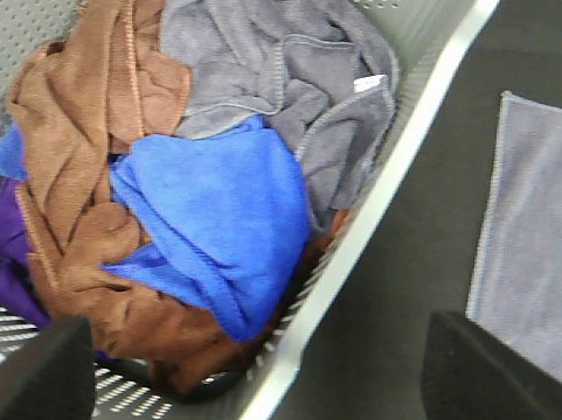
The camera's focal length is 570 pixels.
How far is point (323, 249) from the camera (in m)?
0.416
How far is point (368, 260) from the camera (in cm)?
46.1
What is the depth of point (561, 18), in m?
0.512
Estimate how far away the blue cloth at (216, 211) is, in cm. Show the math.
Real size ≈ 15.4 cm
Opposite edges: (119, 158), (299, 256)
Size in the image = sqrt((299 - 119)^2 + (256 - 158)^2) = 205 px
Distance from the camera = focal length * real size / size in the image = 570 * 15.4 / 205 = 42.8 cm
